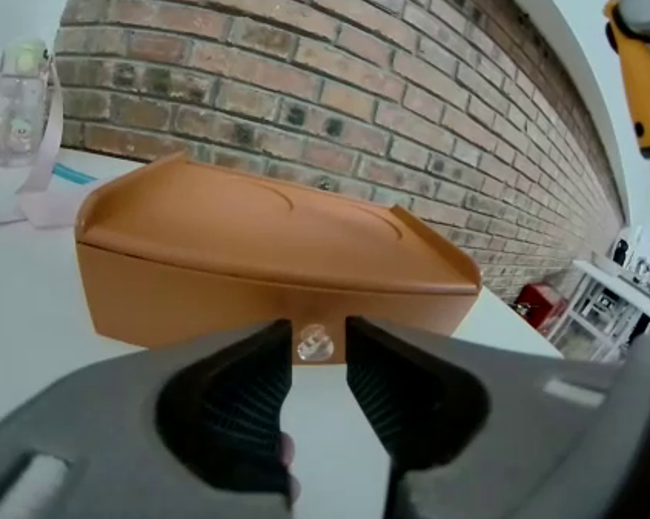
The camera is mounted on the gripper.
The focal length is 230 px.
Give an estimate of the distance between the point at (335, 135) and the point at (192, 125). [cm]
27.0
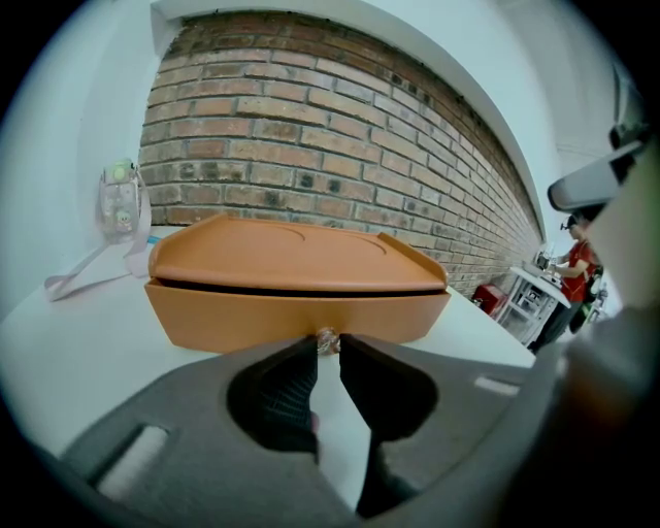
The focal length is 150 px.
Give an estimate of the distance between the point at (394, 295) and the point at (411, 161). [cm]
52.7
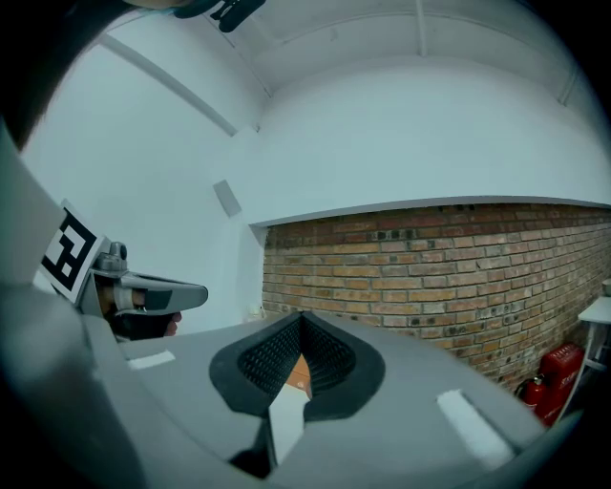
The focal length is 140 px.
Give an estimate of the distance between the point at (197, 262) and the point at (347, 130). [cm]
112.6
